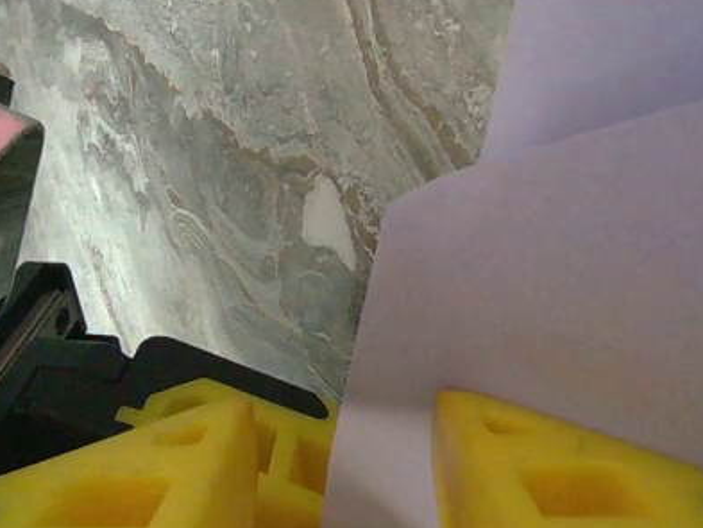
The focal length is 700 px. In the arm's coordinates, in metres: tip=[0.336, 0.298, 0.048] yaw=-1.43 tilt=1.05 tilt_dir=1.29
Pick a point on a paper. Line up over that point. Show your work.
Paper: pixel (677, 280)
Going straight down, the gripper lands at: (381, 417)
Gap right in the image ≈ 0.039 m
Gap up in the image ≈ 0.026 m
Image right, in the arm's axes = (cos(yaw), sin(yaw)) = (cos(-1.43), sin(-1.43)) = (0.140, -0.990)
Image up, in the arm's axes = (-sin(yaw), cos(yaw)) = (0.990, 0.140)
Move = gap right * image right + gap up * image up = 0.039 * (0.140, -0.990) + 0.026 * (0.990, 0.140) = (0.031, -0.035) m
Target = tip + move = (0.336, 0.298) + (0.031, -0.035) = (0.367, 0.263) m
Length of the move = sqrt(0.031^2 + (-0.035)^2) = 0.047 m
Lined up before moving (within 0.02 m)? 0.047 >= 0.02, so no
